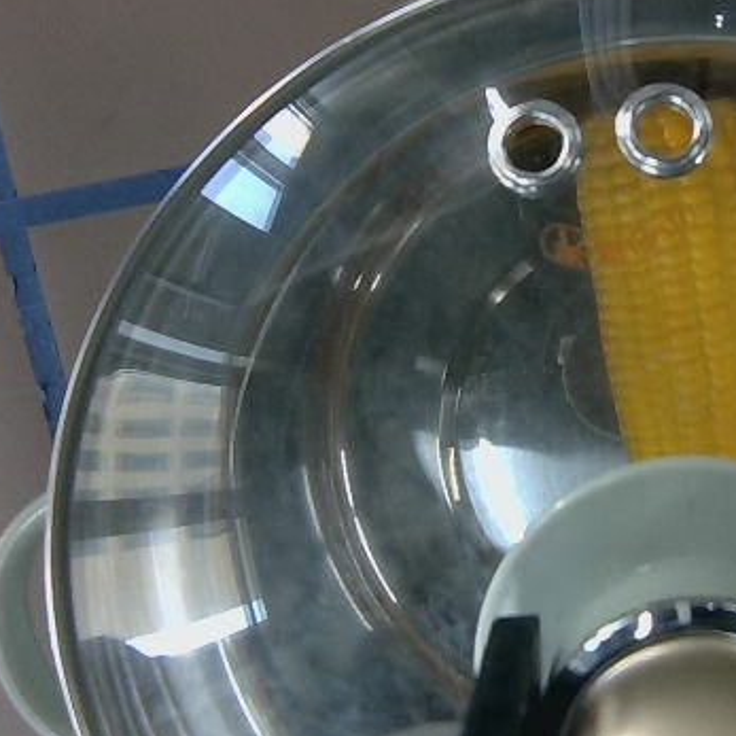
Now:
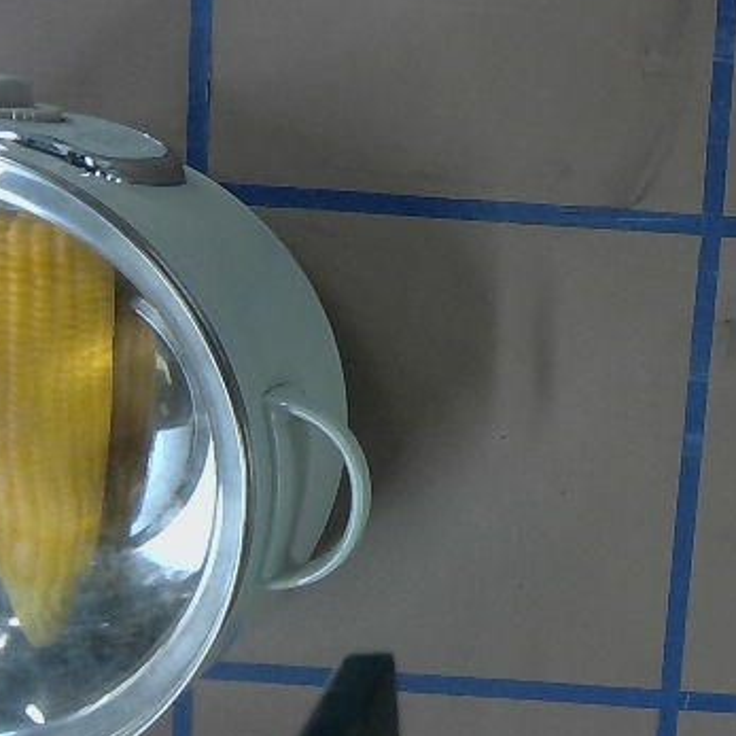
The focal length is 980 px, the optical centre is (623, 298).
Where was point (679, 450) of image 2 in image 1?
out of view
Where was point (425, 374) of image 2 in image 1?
out of view
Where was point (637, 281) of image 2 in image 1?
out of view
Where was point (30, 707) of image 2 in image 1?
out of view
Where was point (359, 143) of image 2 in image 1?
out of view
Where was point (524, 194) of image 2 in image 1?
out of view
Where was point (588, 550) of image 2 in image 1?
out of view
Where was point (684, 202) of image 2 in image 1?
out of view
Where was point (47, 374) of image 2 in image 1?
out of view
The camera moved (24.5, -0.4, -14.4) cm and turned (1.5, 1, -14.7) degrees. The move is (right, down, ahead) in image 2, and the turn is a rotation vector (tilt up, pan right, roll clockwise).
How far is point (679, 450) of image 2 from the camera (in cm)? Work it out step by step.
Match in image 1: out of view, so can't triangulate
Depth ~ 47.6 cm
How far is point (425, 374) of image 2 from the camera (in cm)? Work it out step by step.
Match in image 1: out of view, so can't triangulate
Depth ~ 47.1 cm
